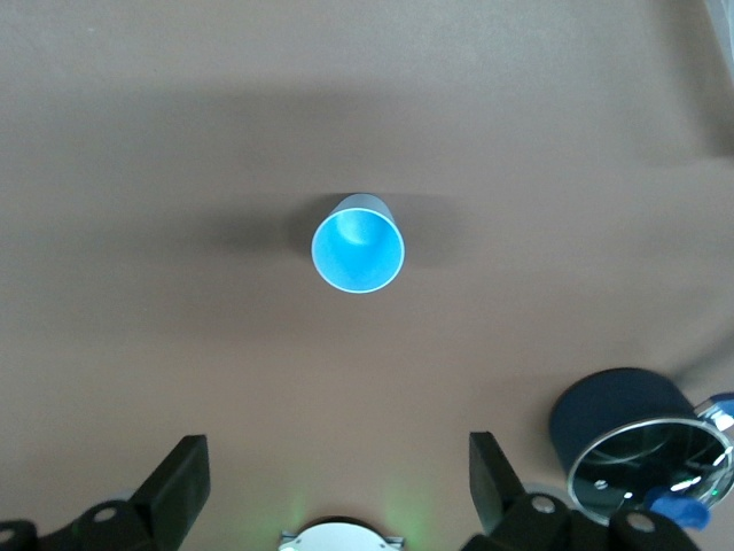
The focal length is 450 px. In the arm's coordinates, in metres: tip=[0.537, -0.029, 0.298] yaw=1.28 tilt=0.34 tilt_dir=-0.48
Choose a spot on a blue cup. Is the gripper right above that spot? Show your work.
Blue cup: at (358, 247)
Spot straight below the gripper: (374, 206)
Offset right in the image ≈ -0.017 m
Offset up in the image ≈ -0.042 m
Image right, in the arm's axes = (cos(yaw), sin(yaw)) = (cos(1.28), sin(1.28)) = (0.287, 0.958)
Image up, in the arm's axes = (-sin(yaw), cos(yaw)) = (-0.958, 0.287)
Move = offset right * image right + offset up * image up = -0.017 * (0.287, 0.958) + (-0.042) * (-0.958, 0.287) = (0.035, -0.028) m
New position = tip + move = (0.537, -0.029) + (0.035, -0.028) = (0.572, -0.057) m
Distance to move = sqrt(0.035^2 + (-0.028)^2) = 0.045 m
Lined up (within 0.02 m)? 0.045 >= 0.02, so no
